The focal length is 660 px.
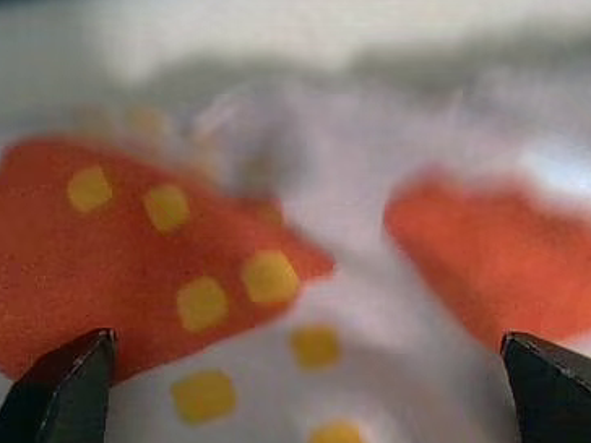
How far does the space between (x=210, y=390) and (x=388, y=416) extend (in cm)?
2.9

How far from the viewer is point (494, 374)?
4.52 inches

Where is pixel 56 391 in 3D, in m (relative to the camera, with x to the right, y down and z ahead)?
(-0.030, 0.022, 0.081)

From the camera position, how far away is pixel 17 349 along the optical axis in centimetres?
10.5

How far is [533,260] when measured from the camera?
0.133m

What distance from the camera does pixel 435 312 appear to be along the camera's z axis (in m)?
0.123

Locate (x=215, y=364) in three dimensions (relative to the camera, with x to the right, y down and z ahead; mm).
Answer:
(-14, 24, 110)

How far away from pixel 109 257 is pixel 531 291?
0.081m

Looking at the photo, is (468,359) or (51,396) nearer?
(51,396)

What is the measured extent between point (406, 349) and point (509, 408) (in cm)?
1.9

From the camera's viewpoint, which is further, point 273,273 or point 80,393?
point 273,273

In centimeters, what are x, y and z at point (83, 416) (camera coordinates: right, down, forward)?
(-2.9, 2.7, 8.7)

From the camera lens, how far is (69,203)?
0.409 ft

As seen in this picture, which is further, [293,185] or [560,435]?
[293,185]

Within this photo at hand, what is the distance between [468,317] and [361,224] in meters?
0.027

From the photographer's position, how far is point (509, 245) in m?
0.135

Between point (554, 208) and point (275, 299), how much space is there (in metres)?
0.065

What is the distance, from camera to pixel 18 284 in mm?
111

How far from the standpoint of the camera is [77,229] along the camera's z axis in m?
0.120

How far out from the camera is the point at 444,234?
136mm

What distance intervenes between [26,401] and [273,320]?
0.047 meters
